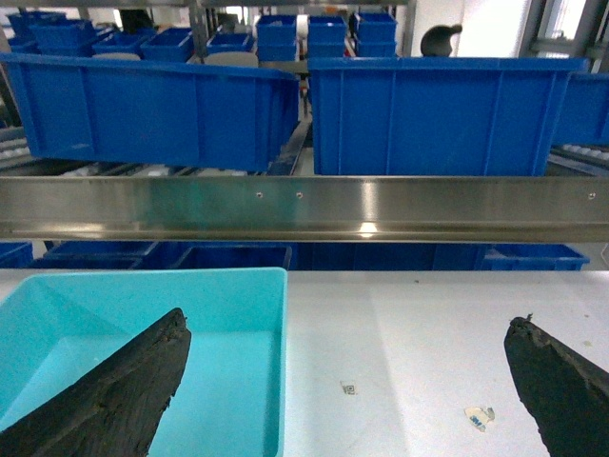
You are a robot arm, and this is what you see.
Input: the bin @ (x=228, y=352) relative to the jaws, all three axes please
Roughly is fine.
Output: 12 centimetres left, 29 centimetres down, 25 centimetres forward
